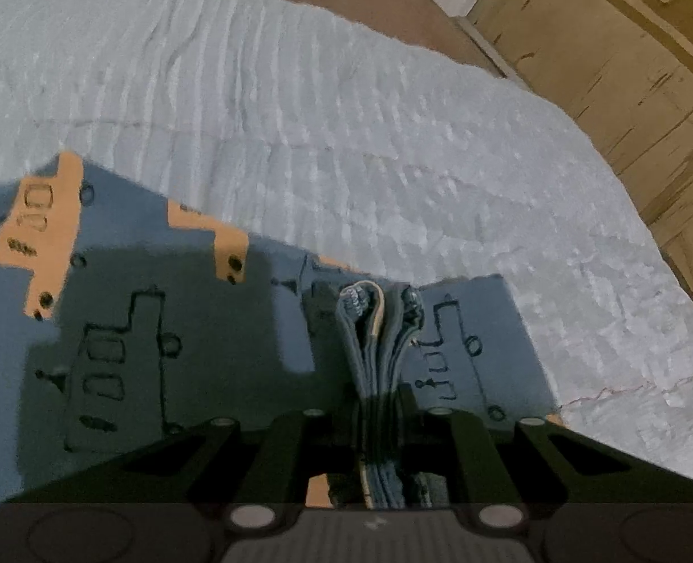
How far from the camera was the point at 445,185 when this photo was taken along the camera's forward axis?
1.137 ft

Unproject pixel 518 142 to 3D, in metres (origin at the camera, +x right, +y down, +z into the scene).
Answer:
(0.209, -0.173, 0.475)

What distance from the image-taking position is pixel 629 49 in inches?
27.62

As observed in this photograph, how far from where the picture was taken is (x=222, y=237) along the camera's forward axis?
20.3 cm

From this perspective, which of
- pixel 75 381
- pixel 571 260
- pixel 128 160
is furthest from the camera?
pixel 571 260

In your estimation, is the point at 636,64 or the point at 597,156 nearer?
the point at 597,156

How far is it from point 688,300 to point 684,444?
0.275m

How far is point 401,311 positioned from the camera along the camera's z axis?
161 millimetres

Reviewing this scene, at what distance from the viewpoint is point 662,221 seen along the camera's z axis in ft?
2.171

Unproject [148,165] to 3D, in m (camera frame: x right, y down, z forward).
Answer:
(-0.119, -0.070, 0.228)

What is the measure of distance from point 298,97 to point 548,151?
361 mm

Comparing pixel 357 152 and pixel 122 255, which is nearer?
pixel 122 255

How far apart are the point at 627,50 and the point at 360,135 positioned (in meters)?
0.838

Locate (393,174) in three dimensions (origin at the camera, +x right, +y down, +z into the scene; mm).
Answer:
(36, -82, 319)

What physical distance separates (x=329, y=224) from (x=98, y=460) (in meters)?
0.187

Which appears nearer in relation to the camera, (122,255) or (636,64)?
(122,255)

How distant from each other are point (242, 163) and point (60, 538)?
0.245m

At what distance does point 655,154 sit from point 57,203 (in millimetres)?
947

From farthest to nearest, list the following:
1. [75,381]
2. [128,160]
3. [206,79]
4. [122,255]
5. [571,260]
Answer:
1. [571,260]
2. [206,79]
3. [128,160]
4. [122,255]
5. [75,381]

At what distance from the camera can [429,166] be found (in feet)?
1.150

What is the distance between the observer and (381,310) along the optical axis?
0.161 metres

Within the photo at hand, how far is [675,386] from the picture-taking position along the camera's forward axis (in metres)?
0.345

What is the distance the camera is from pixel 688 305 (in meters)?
0.456
